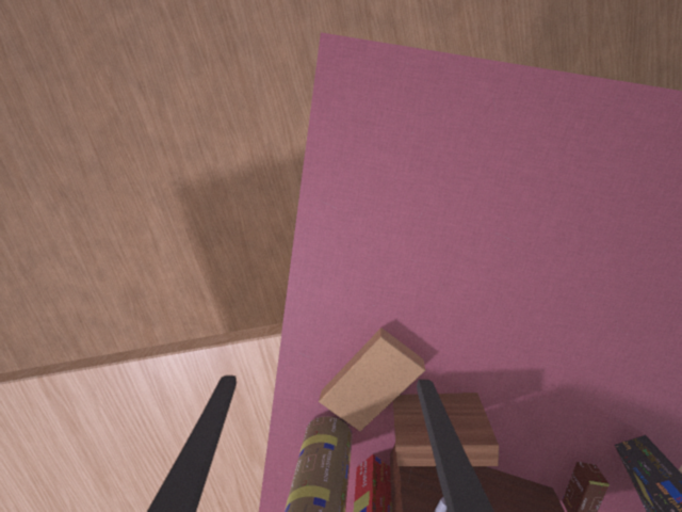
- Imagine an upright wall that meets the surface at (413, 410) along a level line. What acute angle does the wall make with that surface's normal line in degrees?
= 90
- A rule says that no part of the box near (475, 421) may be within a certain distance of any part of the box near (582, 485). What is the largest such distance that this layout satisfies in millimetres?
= 121
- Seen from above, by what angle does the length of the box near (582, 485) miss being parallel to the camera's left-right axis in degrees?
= 85
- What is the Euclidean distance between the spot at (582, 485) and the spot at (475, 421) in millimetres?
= 153
